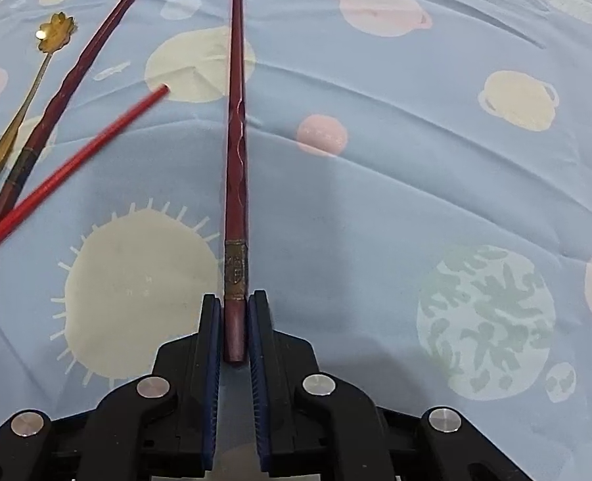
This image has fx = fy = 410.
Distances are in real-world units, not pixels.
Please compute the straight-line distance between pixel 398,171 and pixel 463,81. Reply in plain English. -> Around 5.9 cm.
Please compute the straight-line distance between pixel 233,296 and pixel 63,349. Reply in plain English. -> Around 6.6 cm.
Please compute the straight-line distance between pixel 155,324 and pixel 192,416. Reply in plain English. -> Around 6.7 cm.
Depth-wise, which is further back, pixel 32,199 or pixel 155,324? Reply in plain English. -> Pixel 32,199 is the more distant one.
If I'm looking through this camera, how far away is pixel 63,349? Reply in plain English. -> The camera is 12.5 cm from pixel 63,349.
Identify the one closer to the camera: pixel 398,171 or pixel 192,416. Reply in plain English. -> Pixel 192,416 is nearer.
